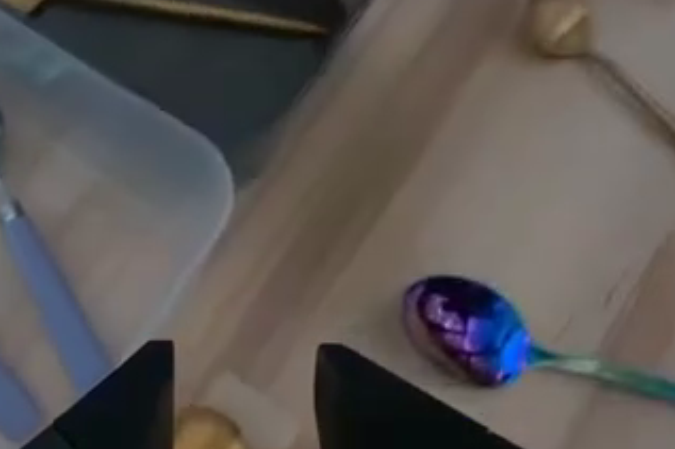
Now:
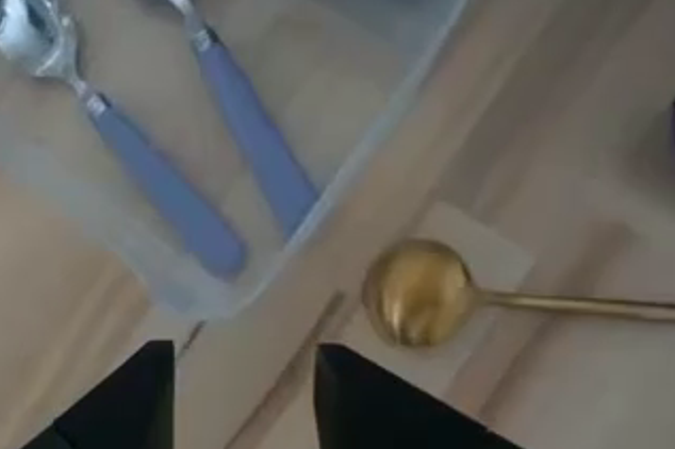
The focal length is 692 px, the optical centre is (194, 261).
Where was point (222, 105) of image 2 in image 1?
[23, 275]
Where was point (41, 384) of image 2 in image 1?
out of view
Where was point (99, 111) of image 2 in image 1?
out of view
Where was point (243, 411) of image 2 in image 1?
out of view
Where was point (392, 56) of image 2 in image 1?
[181, 238]
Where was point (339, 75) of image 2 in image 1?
[134, 252]
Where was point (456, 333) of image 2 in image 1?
out of view
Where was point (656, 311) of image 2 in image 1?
out of view
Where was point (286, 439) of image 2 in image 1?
out of view
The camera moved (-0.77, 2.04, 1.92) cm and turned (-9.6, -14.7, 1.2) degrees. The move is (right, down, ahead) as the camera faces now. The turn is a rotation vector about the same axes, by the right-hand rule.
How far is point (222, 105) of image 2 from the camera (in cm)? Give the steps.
Match in image 1: (23, 275)
Lens distortion: small
Without the rotation = (23, 275) rotated by (9.6, 14.7, -1.2) degrees = (203, 161)
Shift in y = 161 − 105 = 56 px
Pixels from centre = 161 − 261 = -100 px
Depth = (focal length × move down − pixels from centre × move ahead) / shift = (692 × 2.04 − (-100) × 1.92) / 56 = (1411.68 − (-192)) / 56 = 1603.68 / 56 = 28.6 cm
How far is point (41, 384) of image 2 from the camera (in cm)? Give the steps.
Match in image 1: out of view, so can't triangulate
Estimated depth ≈ 29.6 cm
